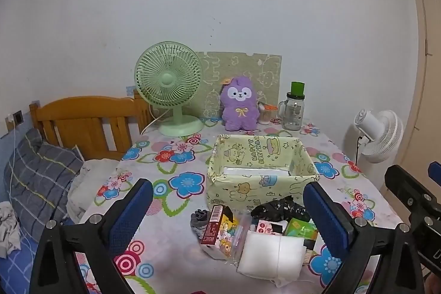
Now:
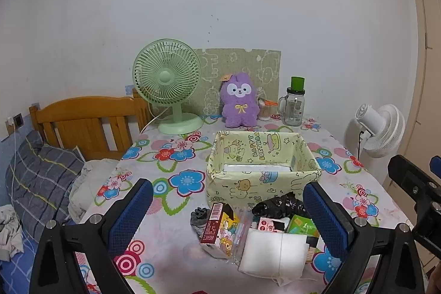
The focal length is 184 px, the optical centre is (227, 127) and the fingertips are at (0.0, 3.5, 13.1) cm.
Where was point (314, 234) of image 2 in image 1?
[312, 237]
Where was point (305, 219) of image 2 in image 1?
[302, 223]
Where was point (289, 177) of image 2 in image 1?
[288, 181]
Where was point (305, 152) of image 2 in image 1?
[303, 156]
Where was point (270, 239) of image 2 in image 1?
[269, 241]
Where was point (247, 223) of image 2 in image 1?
[246, 225]
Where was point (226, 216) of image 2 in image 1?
[226, 218]
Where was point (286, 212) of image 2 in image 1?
[284, 215]
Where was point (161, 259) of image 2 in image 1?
[162, 259]
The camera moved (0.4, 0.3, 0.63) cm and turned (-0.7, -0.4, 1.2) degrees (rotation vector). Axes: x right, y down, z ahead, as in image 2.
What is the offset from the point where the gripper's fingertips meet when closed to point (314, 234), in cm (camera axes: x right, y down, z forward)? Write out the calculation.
In image 1: (312, 237)
Lens distortion: too large to triangulate
Depth by eye ≈ 22.4 cm
Right of the camera ≈ 13.4 cm
Down from the camera ≈ 16.4 cm
From the fingertips = (right, down, depth) - fingertips = (13.4, 16.4, 22.4) - (0.0, 3.5, 13.1) = (13.4, 12.9, 9.3) cm
Between the fingers? no
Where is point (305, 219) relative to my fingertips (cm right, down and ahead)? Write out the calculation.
In image 1: (302, 223)
Lens distortion: too large to triangulate
Depth by eye ≈ 24.8 cm
Right of the camera ≈ 12.3 cm
Down from the camera ≈ 14.6 cm
From the fingertips = (right, down, depth) - fingertips = (12.3, 14.6, 24.8) - (0.0, 3.5, 13.1) = (12.3, 11.1, 11.7) cm
Between the fingers? no
